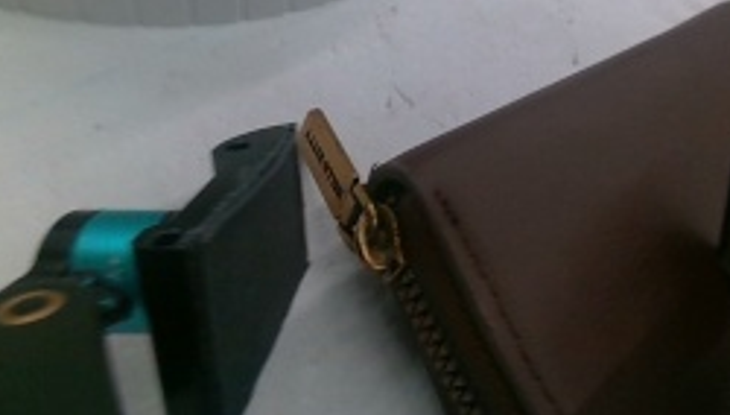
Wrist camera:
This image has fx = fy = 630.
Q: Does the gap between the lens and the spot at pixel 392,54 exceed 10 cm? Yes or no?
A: yes
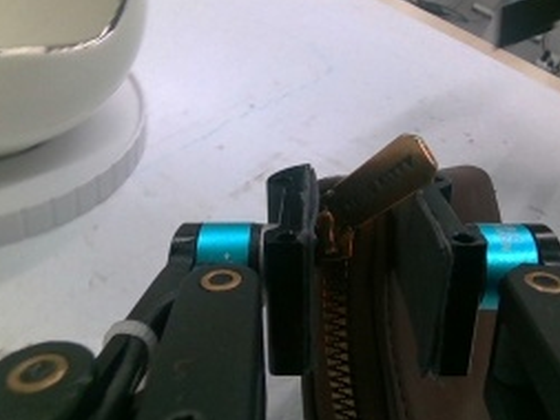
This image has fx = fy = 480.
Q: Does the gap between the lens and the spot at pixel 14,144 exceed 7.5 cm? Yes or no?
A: yes
